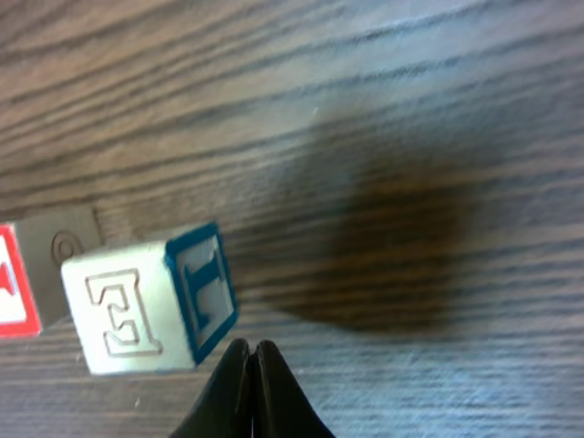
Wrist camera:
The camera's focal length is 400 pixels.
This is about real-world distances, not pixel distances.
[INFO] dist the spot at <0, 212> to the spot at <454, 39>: 14.8 cm.
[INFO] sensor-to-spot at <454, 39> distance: 9.2 cm.
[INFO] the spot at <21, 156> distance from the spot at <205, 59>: 7.3 cm.
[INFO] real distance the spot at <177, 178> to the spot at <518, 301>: 9.4 cm.
